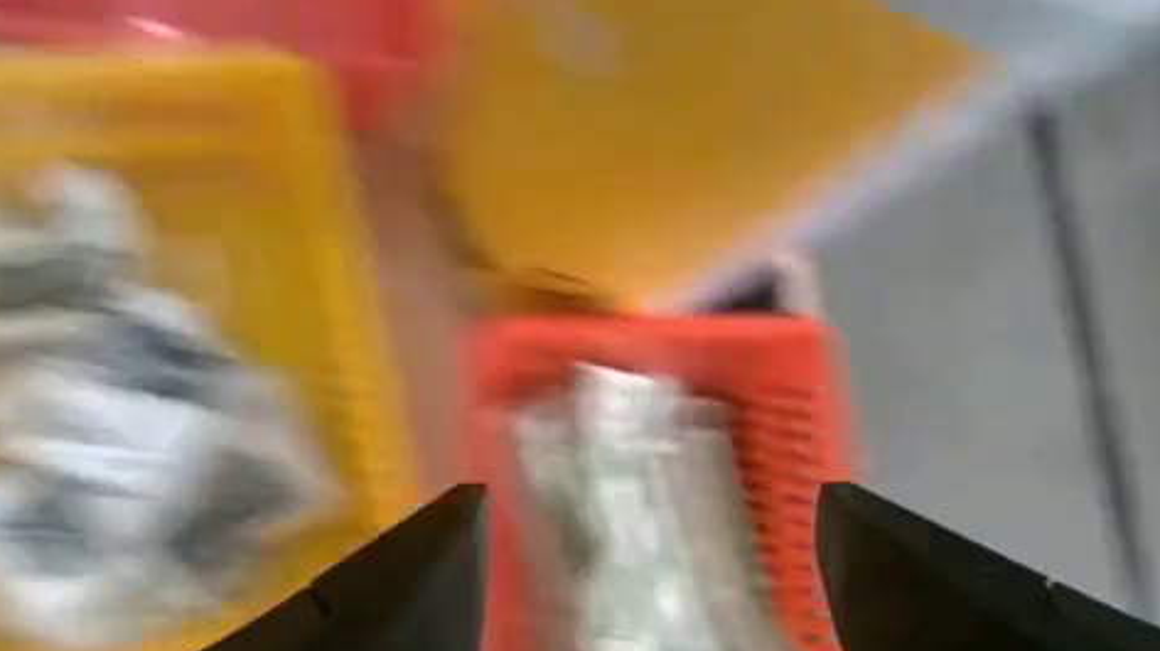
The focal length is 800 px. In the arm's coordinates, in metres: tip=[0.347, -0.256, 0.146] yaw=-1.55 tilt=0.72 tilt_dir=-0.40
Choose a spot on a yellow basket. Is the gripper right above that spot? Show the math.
Yellow basket: pixel (212, 128)
Going straight down, the gripper lands at: (479, 560)
Gap right in the image ≈ -0.080 m
Gap up in the image ≈ 0.108 m
Image right, in the arm's axes = (cos(yaw), sin(yaw)) = (cos(-1.55), sin(-1.55)) = (0.021, -1.000)
Image up, in the arm's axes = (-sin(yaw), cos(yaw)) = (1.000, 0.021)
Move = gap right × image right + gap up × image up = -0.080 × (0.021, -1.000) + 0.108 × (1.000, 0.021) = (0.106, 0.082) m
New position = tip + move = (0.347, -0.256) + (0.106, 0.082) = (0.453, -0.174) m
Distance to move = √(0.106² + 0.082²) = 0.134 m
Lined up (within 0.02 m)? 0.134 ≥ 0.02, so no
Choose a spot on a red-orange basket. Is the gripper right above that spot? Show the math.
Red-orange basket: pixel (753, 362)
Going straight down, the gripper lands at: (479, 560)
Gap right in the image ≈ 0.083 m
Gap up in the image ≈ 0.062 m
Image right, in the arm's axes = (cos(yaw), sin(yaw)) = (cos(-1.55), sin(-1.55)) = (0.021, -1.000)
Image up, in the arm's axes = (-sin(yaw), cos(yaw)) = (1.000, 0.021)
Move = gap right × image right + gap up × image up = 0.083 × (0.021, -1.000) + 0.062 × (1.000, 0.021) = (0.064, -0.082) m
New position = tip + move = (0.347, -0.256) + (0.064, -0.082) = (0.411, -0.338) m
Distance to move = √(0.064² + (-0.082)²) = 0.104 m
Lined up (within 0.02 m)? 0.104 ≥ 0.02, so no
